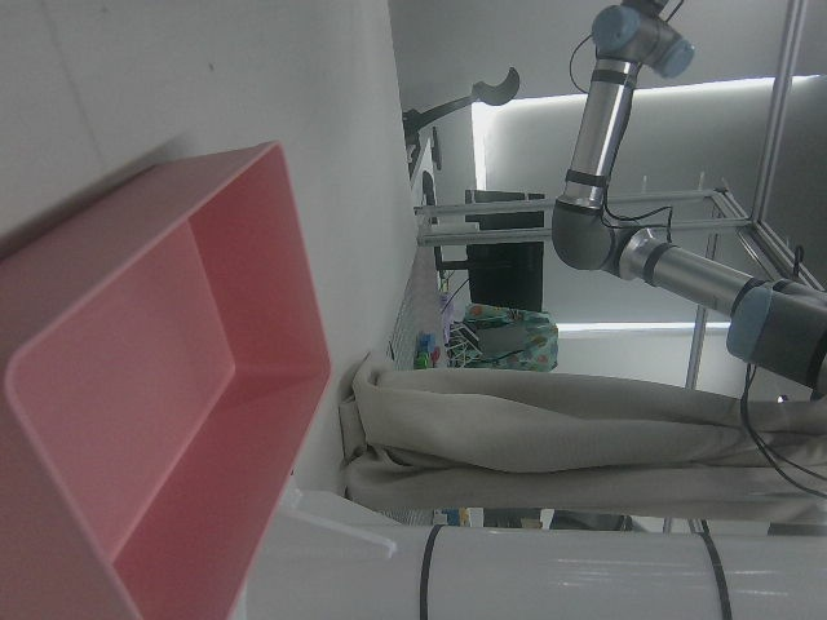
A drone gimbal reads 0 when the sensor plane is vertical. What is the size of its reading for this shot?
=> 10°
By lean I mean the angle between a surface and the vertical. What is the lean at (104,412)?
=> 89°
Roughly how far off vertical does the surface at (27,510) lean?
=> 2°
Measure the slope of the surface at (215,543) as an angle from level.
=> 89°
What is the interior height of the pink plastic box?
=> 99 millimetres
